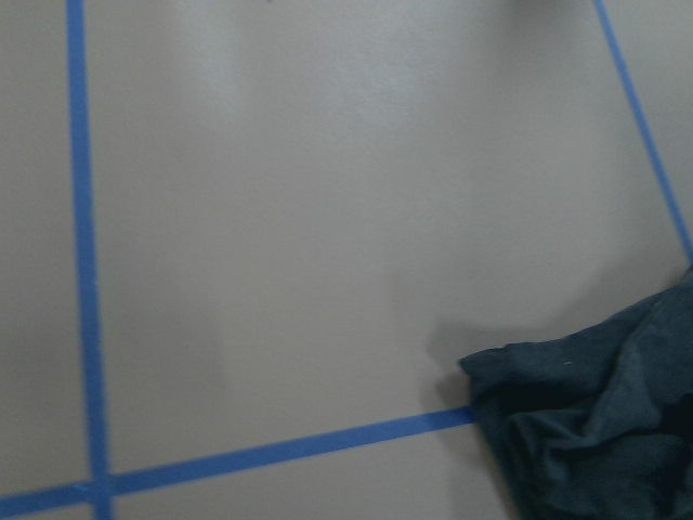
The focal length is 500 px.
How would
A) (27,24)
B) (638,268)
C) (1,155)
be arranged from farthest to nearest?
(638,268) > (27,24) > (1,155)

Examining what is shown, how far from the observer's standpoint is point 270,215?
0.980ft

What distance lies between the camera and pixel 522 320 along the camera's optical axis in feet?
1.04

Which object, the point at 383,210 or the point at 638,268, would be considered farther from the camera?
the point at 638,268

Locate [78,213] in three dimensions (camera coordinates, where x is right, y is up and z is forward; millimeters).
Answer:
(-146, 27, 273)

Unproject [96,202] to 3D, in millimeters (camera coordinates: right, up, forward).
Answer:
(-138, 34, 278)

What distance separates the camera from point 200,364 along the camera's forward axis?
0.27 m

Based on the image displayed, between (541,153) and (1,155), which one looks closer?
(1,155)

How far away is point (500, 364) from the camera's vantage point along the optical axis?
0.29m

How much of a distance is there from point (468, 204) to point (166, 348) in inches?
8.09

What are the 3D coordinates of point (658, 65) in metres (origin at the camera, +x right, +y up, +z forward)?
(0.258, 0.163, 0.414)

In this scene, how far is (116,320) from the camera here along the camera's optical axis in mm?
263

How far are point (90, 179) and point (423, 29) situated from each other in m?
0.25

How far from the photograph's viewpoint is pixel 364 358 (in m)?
0.29

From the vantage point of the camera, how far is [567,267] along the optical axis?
336 millimetres

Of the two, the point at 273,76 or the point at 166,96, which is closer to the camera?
the point at 166,96

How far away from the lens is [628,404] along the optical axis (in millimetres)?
290

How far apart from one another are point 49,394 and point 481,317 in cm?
24.0

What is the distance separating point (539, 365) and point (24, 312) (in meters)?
0.28

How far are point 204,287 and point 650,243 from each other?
30.7 cm

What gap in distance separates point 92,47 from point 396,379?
268mm

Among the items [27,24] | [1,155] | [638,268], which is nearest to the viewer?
[1,155]

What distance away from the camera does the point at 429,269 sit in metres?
0.31
